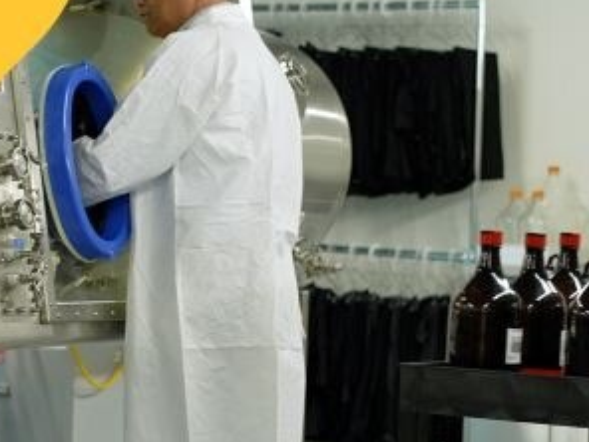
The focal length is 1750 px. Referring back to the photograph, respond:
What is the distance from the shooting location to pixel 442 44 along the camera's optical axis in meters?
8.12

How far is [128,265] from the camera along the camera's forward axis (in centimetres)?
376

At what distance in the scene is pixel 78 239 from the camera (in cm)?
352

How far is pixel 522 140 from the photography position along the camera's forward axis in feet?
26.6

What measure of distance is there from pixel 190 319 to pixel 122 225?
0.24 m

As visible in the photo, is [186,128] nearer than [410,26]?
Yes

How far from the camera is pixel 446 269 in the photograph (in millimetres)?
7965

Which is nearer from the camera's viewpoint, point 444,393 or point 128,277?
point 444,393

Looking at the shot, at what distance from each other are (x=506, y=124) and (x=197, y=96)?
15.3 feet

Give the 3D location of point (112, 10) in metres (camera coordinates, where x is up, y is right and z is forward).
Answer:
(0.51, -0.44, 4.26)

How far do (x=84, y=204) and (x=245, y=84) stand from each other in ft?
1.41

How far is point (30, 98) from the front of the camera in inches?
139

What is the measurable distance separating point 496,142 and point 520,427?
1341 mm

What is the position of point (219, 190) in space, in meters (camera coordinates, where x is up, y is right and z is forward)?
(0.06, -0.16, 3.64)

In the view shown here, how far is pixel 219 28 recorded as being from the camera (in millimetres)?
3726

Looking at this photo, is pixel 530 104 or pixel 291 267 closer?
pixel 291 267

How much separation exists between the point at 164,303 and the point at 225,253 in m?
0.17

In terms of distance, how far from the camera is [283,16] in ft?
27.1

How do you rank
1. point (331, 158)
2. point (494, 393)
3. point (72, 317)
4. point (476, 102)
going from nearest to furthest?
point (494, 393) → point (72, 317) → point (331, 158) → point (476, 102)

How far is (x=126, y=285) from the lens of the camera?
3.82 metres

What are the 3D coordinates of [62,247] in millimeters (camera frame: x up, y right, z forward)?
(-56, -481, 3614)

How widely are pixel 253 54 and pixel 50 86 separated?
46 centimetres

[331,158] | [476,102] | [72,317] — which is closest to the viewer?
[72,317]
